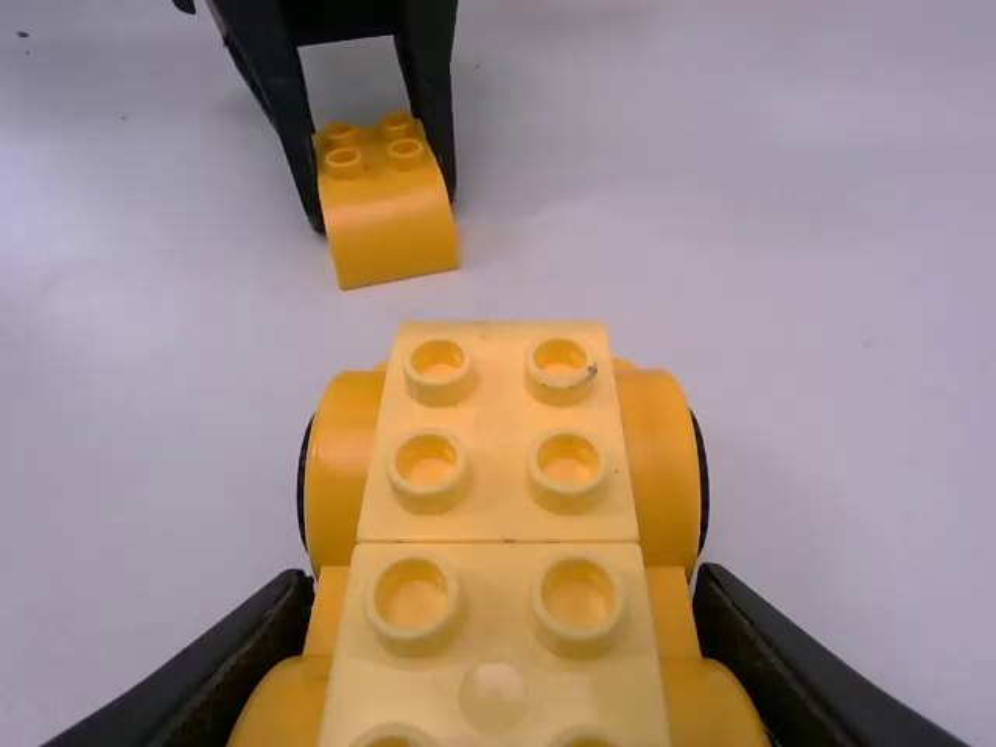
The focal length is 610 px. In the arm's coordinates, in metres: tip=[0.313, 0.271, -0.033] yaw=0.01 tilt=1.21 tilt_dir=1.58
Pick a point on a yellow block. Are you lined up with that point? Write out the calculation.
Yellow block: at (382, 190)
Going straight down, the gripper lands at: (504, 604)
Offset right in the image ≈ -0.030 m
Offset up in the image ≈ 0.101 m
Image right, in the arm's axes = (cos(yaw), sin(yaw)) = (cos(0.01), sin(0.01)) = (1.000, 0.010)
Image up, in the arm's axes = (-sin(yaw), cos(yaw)) = (-0.010, 1.000)
Move = offset right × image right + offset up × image up = -0.030 × (1.000, 0.010) + 0.101 × (-0.010, 1.000) = (-0.031, 0.101) m
Goal = tip + move = (0.313, 0.271) + (-0.031, 0.101) = (0.282, 0.372) m
Length of the move = √((-0.031)² + 0.101²) = 0.106 m
Lined up (within 0.02 m)? 0.106 ≥ 0.02, so no
